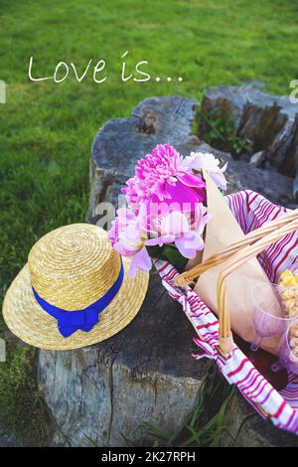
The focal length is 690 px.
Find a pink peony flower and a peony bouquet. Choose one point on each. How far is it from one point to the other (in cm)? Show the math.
Pink peony flower: at (164, 180), depth ≈ 126.5 cm
Peony bouquet: at (165, 208), depth ≈ 125.3 cm
Difference across the image ≈ 5.2 cm
Depth difference = 126.5 − 125.3 = 1.2 cm
Distance = √(difference across the image² + depth difference²) = √(5.2² + 1.2²) = 5.3 cm
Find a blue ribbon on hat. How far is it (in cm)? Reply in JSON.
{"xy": [80, 315], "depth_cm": 145.4}
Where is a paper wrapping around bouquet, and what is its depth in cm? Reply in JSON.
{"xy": [236, 280], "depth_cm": 136.8}
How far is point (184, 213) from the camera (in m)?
1.269
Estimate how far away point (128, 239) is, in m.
1.282
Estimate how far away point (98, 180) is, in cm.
194.3
